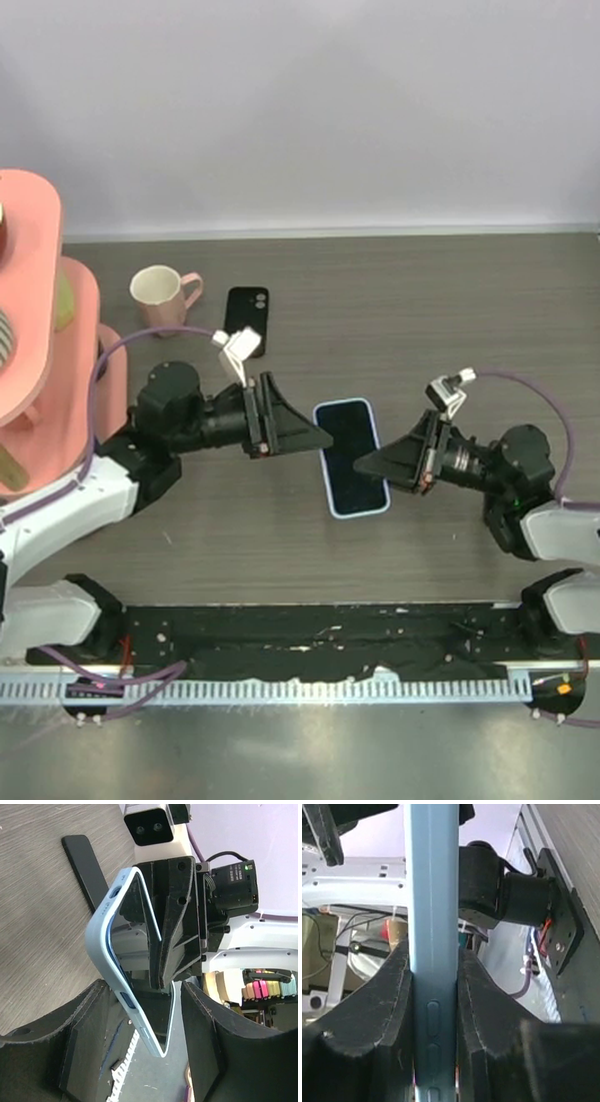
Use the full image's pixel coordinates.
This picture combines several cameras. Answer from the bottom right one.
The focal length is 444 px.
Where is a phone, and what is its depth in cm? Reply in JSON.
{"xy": [426, 835], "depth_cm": 9.6}
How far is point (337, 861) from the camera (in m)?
0.164
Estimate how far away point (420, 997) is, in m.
0.110
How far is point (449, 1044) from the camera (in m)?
0.114
